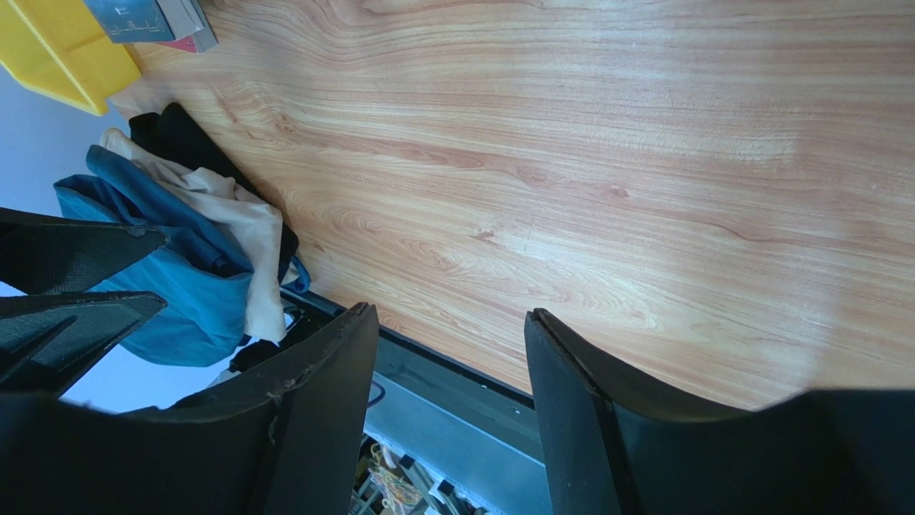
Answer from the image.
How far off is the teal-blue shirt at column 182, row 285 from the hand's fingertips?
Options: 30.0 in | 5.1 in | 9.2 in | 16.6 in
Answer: 16.6 in
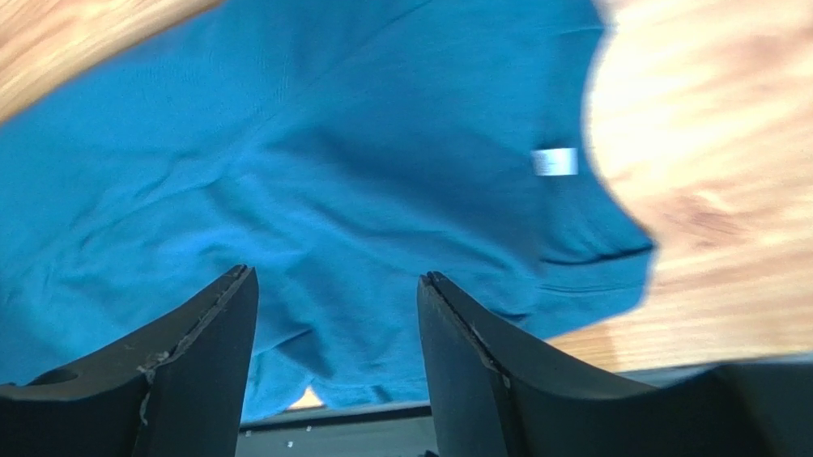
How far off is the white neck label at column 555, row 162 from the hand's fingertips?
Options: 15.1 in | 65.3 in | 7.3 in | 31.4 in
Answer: 7.3 in
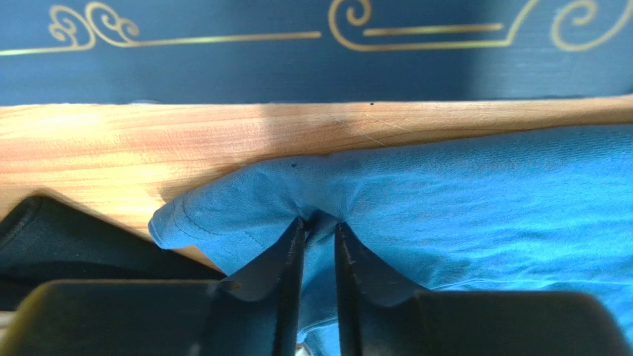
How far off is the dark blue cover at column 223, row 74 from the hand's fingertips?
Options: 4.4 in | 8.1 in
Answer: 4.4 in
